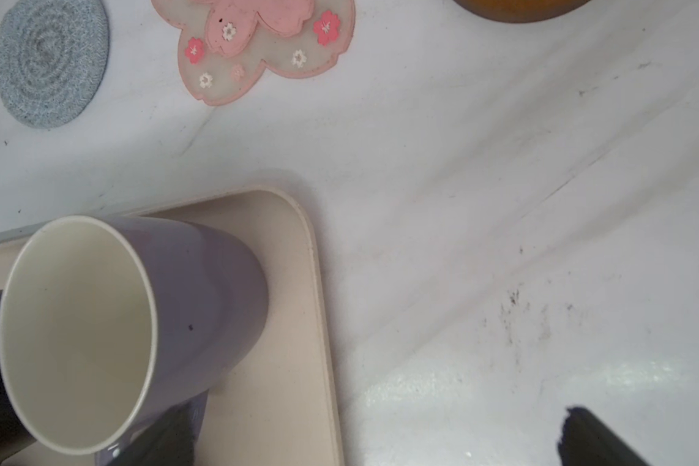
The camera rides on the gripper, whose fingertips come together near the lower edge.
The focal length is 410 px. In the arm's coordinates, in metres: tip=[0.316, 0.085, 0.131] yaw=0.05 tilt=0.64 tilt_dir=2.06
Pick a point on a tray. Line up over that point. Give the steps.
Tray: at (293, 362)
Going straight down, the gripper lands at: (441, 331)
Gap right in the image: about -0.082 m
Gap up in the image: about -0.019 m
Image right, in the arm's axes = (cos(yaw), sin(yaw)) = (cos(0.05), sin(0.05)) = (0.999, 0.050)
Image up, in the arm's axes = (-sin(yaw), cos(yaw)) = (-0.050, 0.999)
Move = gap right * image right + gap up * image up = -0.082 * (0.999, 0.050) + (-0.019) * (-0.050, 0.999) = (-0.081, -0.023) m
Target = tip + move = (0.316, 0.085) + (-0.081, -0.023) = (0.235, 0.062) m
Length of the move = sqrt((-0.081)^2 + (-0.023)^2) = 0.084 m
Lined up before moving (within 0.02 m)? 0.084 >= 0.02, so no
